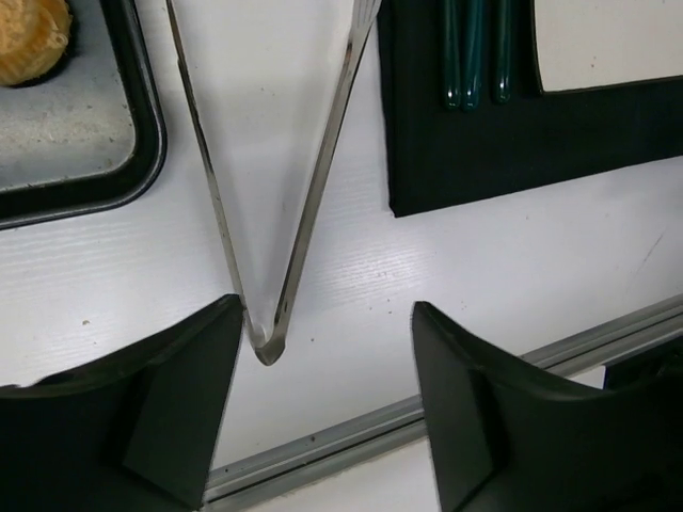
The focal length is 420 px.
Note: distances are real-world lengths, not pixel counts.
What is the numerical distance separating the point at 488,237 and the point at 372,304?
0.367 feet

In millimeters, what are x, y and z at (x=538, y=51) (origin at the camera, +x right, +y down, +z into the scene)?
(134, -142, 282)

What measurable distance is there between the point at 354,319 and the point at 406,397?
9.6cm

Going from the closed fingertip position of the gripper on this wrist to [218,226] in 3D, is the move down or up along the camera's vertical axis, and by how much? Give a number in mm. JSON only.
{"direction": "up", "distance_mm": 37}

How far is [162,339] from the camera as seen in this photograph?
0.335 feet

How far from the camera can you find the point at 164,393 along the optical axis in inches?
3.52

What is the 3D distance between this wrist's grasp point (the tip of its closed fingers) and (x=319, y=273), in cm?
14.6

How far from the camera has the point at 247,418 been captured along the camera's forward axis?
12.08 inches

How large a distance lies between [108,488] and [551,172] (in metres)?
0.35

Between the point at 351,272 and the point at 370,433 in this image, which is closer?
the point at 351,272

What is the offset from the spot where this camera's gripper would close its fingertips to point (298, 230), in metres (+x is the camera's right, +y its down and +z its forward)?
(-0.023, -0.036, 0.131)

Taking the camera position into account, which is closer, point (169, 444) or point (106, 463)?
point (106, 463)

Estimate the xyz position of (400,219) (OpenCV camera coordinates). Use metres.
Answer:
(0.043, -0.030, 0.307)

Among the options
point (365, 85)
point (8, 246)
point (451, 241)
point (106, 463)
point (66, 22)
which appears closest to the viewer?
point (106, 463)

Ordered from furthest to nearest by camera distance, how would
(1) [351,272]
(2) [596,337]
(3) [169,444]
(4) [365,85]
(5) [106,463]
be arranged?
(2) [596,337] → (1) [351,272] → (4) [365,85] → (3) [169,444] → (5) [106,463]

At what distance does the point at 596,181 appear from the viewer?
14.61 inches

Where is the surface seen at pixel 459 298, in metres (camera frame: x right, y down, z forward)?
(0.098, 0.032, 0.350)

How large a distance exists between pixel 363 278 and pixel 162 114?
17.0 cm

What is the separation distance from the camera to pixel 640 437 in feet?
0.12

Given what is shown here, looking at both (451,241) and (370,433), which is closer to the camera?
(451,241)

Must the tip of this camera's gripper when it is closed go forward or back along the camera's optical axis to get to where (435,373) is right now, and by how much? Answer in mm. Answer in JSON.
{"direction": "back", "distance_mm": 41}

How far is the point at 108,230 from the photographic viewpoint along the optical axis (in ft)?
0.78

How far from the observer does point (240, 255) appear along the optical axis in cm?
27.1

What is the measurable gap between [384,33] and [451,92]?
5.8 cm

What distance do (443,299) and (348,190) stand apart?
0.13 metres

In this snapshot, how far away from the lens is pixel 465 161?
302 mm

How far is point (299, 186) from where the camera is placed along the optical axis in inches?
10.71
